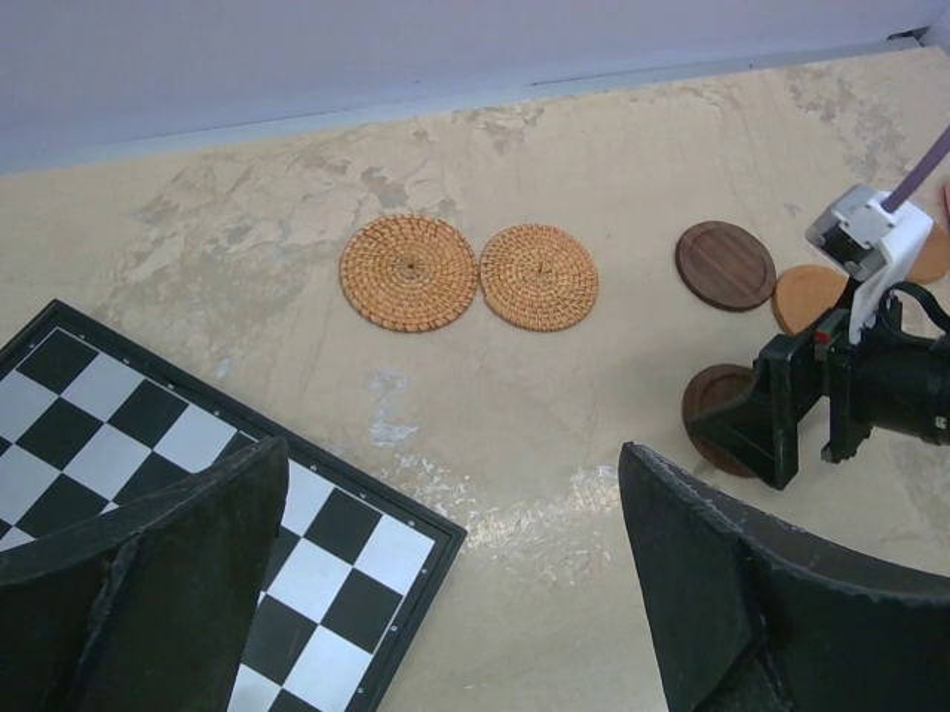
Input: In terms of depth, which comes first from the camera: the checkerboard or the tan wooden coaster at 407,266?
Output: The checkerboard.
